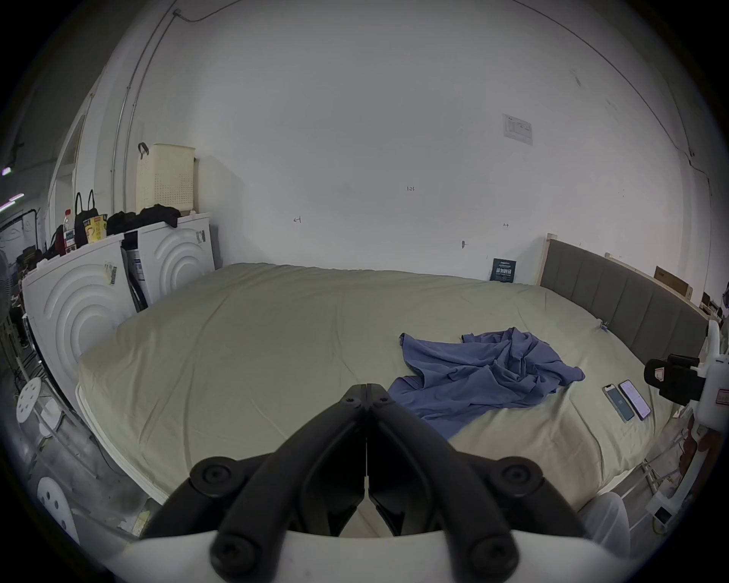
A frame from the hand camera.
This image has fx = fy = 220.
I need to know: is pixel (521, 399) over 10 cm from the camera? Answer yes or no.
yes

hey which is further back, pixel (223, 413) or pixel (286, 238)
pixel (286, 238)

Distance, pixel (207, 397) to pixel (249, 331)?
25.9 cm

